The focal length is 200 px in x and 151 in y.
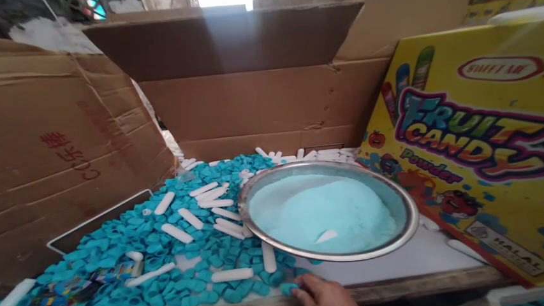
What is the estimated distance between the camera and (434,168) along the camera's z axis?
466 mm

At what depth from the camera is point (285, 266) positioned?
1.220 feet

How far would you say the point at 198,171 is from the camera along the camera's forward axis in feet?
2.130

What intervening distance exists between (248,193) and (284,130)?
12.74 inches

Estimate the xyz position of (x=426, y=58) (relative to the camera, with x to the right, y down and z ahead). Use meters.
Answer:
(0.308, -0.248, 0.469)

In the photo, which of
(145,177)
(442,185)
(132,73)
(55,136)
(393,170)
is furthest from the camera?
(132,73)

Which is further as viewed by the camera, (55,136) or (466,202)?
(466,202)

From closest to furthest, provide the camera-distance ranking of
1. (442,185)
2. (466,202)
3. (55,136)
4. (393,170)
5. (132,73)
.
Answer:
1. (55,136)
2. (466,202)
3. (442,185)
4. (393,170)
5. (132,73)

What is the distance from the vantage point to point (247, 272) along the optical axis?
334 mm

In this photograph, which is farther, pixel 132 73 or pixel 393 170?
pixel 132 73

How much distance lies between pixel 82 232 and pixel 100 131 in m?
0.310

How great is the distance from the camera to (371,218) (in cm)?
44.6

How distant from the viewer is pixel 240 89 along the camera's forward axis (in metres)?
0.564

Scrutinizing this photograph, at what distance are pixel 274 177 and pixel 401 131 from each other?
357 millimetres

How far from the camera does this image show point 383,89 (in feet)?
1.946

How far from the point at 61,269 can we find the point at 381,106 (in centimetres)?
92.6

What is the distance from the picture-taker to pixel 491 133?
36.3cm

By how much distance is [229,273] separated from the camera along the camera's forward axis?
340 millimetres

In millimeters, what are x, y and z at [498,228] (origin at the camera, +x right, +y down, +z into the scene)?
(397, 180, 364)

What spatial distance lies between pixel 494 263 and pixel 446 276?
9.8 cm

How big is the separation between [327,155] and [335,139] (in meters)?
0.085

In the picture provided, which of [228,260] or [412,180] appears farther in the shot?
[412,180]

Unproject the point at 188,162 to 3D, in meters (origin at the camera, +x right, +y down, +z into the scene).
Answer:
(-0.310, 0.048, 0.718)
